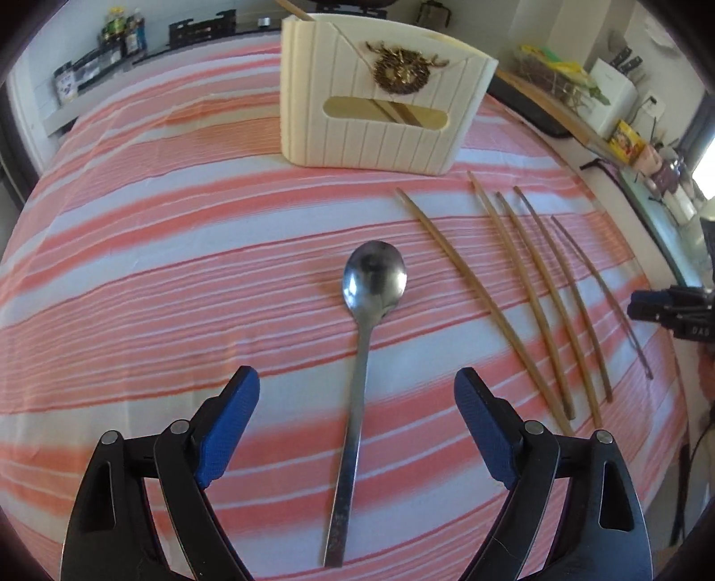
is the camera less than 4.6 inches away from the spot at (222, 464)
A) No B) Yes
B
Distance of the spot at (261, 140) from the lens?
A) 30.2 inches B) 8.7 inches C) 16.2 inches
B
How far into the scene is the spot at (218, 513), counting from the camera?
A) 3.5 inches B) 1.7 inches C) 7.2 inches D) 0.8 inches
A
From the camera's point of view, is the spot at (427, 82) or the spot at (280, 146) farther away?
A) the spot at (427, 82) B) the spot at (280, 146)
B
Pick the farther one: the spot at (446, 441) or the spot at (233, 432).
A) the spot at (233, 432) B) the spot at (446, 441)
B
